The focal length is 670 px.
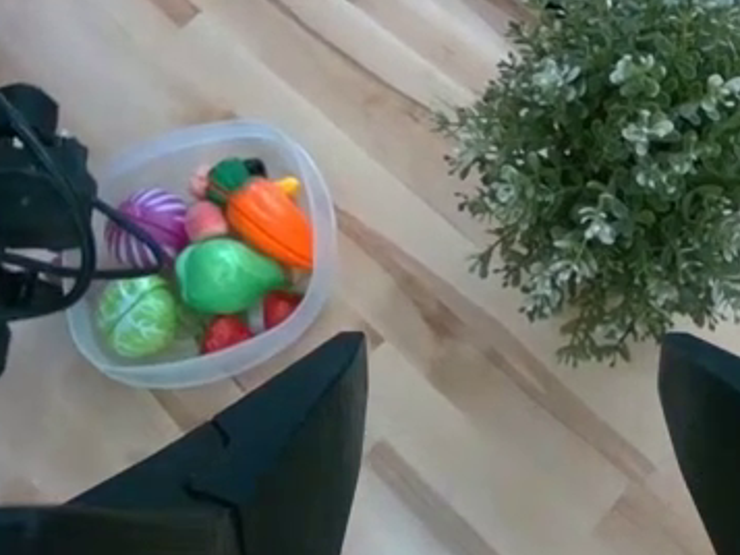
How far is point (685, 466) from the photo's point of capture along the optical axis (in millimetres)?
94

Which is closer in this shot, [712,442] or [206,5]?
[712,442]

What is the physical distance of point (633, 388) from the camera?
0.41 meters

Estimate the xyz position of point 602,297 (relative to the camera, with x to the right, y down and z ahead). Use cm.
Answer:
(10.7, 0.9, 30.1)

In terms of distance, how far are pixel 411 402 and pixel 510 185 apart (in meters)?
0.19

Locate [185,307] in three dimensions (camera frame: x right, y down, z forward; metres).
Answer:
(-0.117, 0.019, 0.457)

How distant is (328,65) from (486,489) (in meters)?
0.34

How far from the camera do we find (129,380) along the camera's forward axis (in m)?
0.44

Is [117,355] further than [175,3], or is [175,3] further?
[175,3]

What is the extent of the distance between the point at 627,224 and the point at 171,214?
307 millimetres

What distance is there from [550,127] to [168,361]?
0.30 m

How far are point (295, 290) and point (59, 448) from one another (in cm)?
18.0

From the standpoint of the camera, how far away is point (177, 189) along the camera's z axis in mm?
499

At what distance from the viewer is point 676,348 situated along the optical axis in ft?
0.32

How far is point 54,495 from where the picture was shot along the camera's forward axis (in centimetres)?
45.7

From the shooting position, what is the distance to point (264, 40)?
554 millimetres

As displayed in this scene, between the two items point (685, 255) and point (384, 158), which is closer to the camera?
point (685, 255)

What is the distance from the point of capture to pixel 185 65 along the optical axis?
56.0 cm

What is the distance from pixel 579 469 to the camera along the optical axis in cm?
39.8

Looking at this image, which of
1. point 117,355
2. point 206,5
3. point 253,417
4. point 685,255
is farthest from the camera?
point 206,5

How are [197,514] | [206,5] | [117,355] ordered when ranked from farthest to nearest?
1. [206,5]
2. [117,355]
3. [197,514]

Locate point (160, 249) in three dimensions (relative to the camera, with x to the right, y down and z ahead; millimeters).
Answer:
(-133, -19, 457)

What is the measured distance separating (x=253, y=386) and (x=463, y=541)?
0.16 metres
